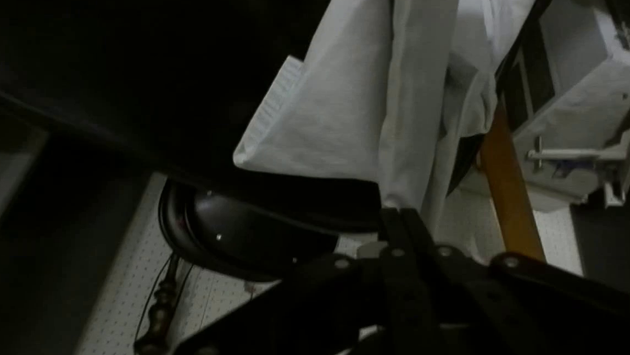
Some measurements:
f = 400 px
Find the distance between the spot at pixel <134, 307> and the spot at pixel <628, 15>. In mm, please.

1296 mm

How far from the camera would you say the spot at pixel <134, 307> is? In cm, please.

97.5 cm

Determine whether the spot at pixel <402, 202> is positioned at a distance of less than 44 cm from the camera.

Yes

